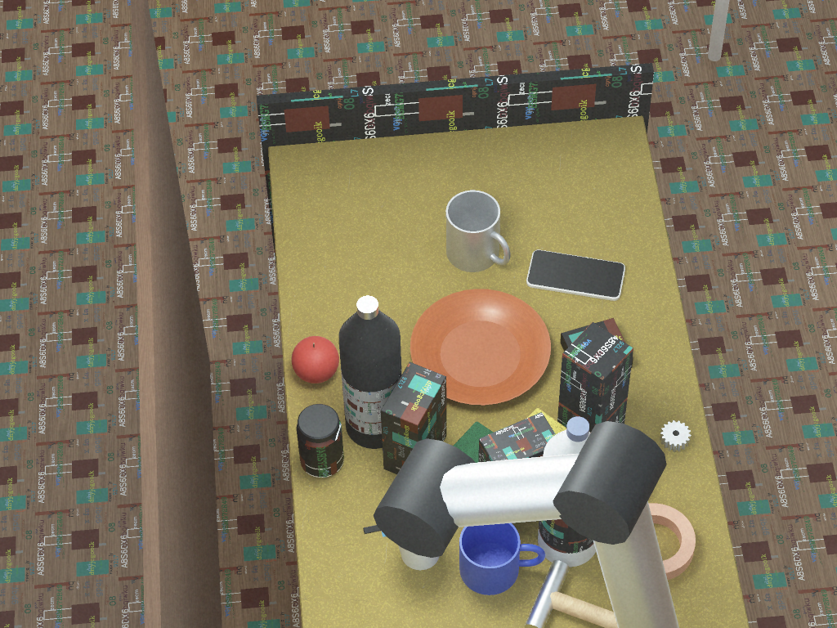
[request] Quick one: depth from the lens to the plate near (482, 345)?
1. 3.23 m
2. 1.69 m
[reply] 1
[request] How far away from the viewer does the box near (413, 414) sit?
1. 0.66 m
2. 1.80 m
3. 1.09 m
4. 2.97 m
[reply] 4
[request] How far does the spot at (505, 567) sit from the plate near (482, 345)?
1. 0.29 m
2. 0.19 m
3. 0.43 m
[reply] 3
